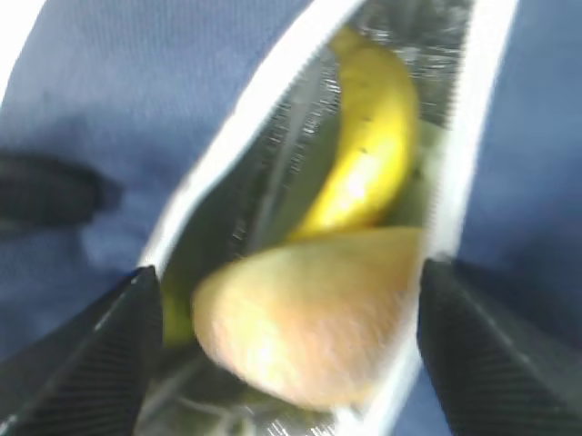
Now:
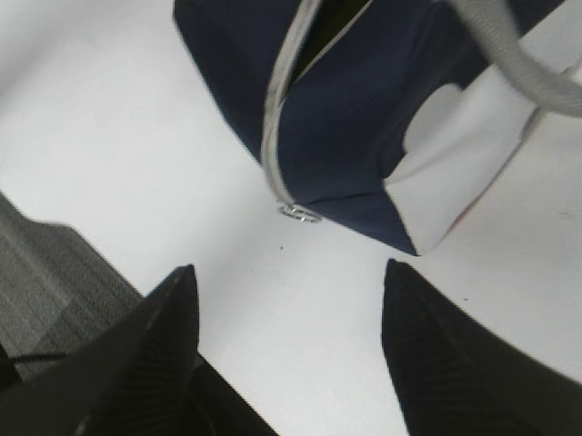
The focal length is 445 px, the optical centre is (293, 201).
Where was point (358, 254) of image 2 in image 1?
out of view
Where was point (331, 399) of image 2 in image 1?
out of view
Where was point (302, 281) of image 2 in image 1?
out of view
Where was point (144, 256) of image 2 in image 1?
out of view
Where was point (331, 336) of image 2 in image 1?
out of view
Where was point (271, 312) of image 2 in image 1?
out of view
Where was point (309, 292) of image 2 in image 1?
out of view
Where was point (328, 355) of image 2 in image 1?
out of view
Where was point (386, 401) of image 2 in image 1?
out of view
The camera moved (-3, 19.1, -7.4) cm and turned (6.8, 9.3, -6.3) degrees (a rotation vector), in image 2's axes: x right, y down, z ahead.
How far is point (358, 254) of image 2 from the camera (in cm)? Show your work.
Same point in image 1: out of view, so can't triangulate
Depth ≈ 33.6 cm
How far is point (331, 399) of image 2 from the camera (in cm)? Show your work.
Same point in image 1: out of view, so can't triangulate
Depth ≈ 30.6 cm
